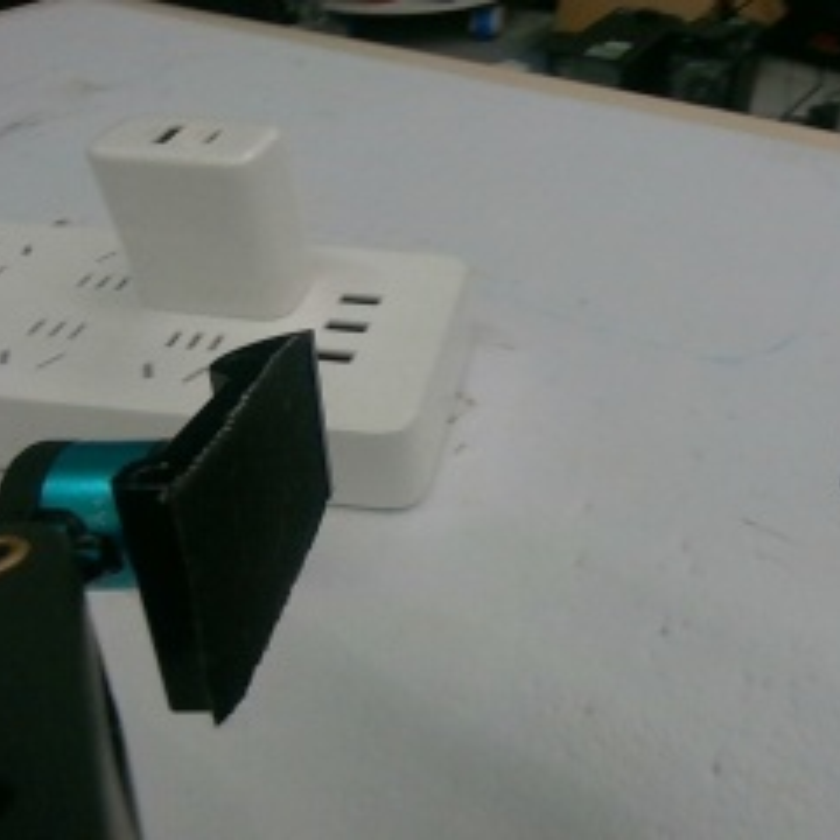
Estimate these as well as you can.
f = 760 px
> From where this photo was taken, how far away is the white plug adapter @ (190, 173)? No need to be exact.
It's roughly 19 cm from the lens.
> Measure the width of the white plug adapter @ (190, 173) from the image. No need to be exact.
roughly 5 cm
